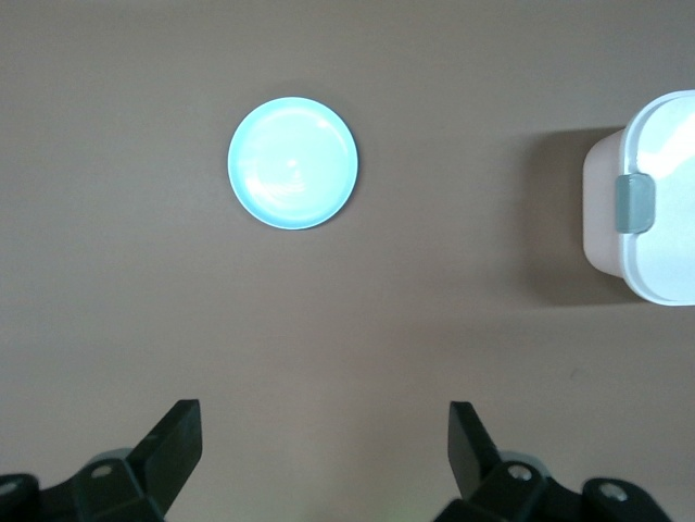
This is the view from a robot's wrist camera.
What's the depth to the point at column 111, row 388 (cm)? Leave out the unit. 65.7
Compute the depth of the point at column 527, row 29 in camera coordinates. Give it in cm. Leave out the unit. 59.2
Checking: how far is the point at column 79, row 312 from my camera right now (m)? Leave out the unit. 0.645
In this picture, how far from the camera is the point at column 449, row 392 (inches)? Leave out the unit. 25.6
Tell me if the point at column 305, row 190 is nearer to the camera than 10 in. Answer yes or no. No.
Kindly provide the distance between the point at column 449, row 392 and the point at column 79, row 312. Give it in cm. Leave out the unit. 58.4
